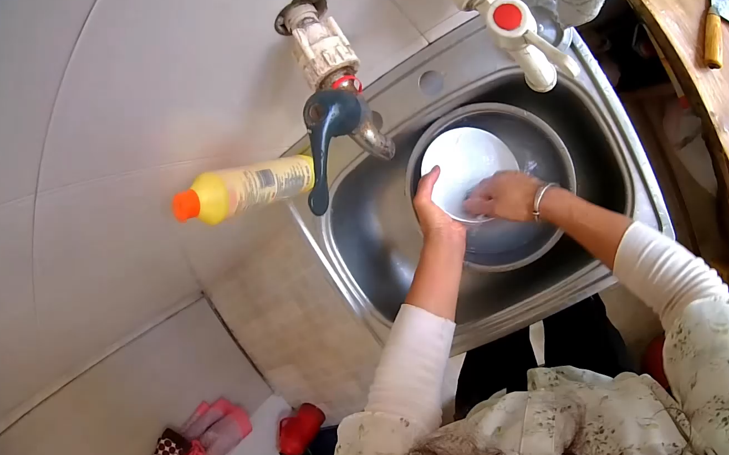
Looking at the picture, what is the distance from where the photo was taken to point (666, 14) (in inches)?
10.33

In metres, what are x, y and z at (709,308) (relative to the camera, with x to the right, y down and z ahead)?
(0.276, 0.072, 0.166)

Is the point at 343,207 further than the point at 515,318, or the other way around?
the point at 343,207

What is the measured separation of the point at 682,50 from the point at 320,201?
518 mm

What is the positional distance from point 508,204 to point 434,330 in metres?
0.180

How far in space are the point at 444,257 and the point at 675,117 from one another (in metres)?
0.758

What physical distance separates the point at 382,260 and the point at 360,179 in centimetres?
14.7

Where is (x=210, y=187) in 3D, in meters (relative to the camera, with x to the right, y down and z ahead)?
(-0.155, -0.038, 0.316)

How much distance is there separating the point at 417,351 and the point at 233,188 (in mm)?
269

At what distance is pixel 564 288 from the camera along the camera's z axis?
407mm

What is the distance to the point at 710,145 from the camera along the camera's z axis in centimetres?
31.2

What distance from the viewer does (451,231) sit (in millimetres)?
450

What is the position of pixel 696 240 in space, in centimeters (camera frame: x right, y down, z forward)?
(109.6, 5.6, 74.1)

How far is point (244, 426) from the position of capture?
1.402 meters

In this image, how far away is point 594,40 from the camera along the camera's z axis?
727 millimetres

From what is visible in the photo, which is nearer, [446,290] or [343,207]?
[446,290]

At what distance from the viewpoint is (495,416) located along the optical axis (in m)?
0.264

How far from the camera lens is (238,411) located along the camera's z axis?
1437 millimetres

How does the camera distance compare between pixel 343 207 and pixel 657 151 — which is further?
pixel 657 151

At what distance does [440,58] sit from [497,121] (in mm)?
141

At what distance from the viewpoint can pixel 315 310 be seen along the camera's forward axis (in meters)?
1.527
